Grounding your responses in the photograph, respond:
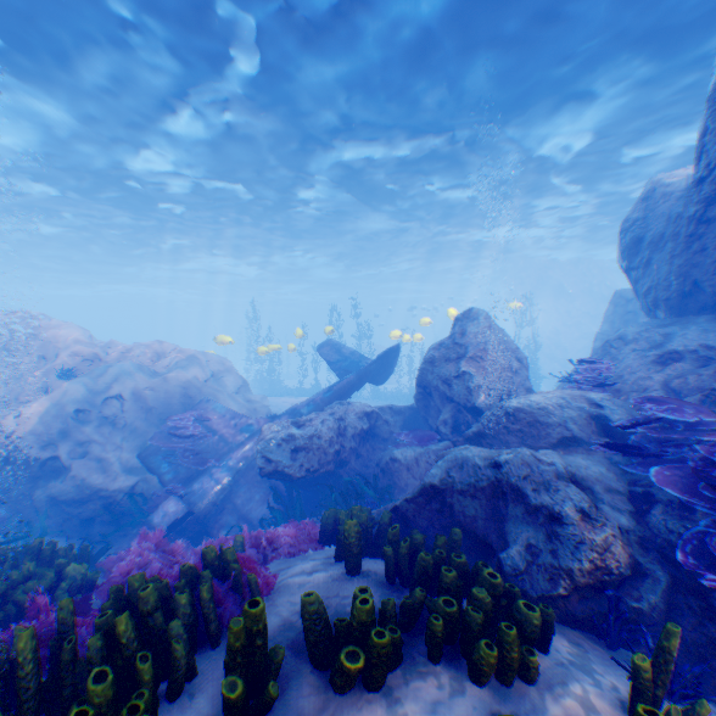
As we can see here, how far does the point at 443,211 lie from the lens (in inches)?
989

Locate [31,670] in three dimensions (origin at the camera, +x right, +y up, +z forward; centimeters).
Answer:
(-214, -204, 245)

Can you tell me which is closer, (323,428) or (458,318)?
(323,428)

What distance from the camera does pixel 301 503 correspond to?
8.59 metres

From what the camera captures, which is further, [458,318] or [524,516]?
[458,318]

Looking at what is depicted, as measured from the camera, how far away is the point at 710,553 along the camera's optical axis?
3750 millimetres

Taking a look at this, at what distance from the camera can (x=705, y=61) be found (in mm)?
12230

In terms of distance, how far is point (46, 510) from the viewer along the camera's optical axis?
916 centimetres

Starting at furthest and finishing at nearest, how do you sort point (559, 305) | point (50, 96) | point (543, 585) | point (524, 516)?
point (559, 305) → point (50, 96) → point (524, 516) → point (543, 585)

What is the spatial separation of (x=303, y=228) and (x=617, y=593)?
2789cm

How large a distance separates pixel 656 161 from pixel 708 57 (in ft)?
24.5

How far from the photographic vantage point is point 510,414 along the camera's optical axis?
7324 mm

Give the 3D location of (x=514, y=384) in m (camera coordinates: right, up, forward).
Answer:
(3.71, -0.63, 9.35)

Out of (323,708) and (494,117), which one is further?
(494,117)

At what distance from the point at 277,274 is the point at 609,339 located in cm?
4072

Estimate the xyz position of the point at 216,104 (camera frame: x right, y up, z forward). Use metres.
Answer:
(-5.01, 8.93, 13.85)

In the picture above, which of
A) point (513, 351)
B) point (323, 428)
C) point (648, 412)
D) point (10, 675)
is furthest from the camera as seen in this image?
point (513, 351)

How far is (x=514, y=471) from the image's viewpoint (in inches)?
189

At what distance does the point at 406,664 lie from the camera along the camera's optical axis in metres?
3.04

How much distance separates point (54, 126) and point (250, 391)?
12699 millimetres

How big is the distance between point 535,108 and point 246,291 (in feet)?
170

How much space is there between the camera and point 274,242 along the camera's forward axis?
32.3m

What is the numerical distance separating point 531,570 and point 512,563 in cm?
19
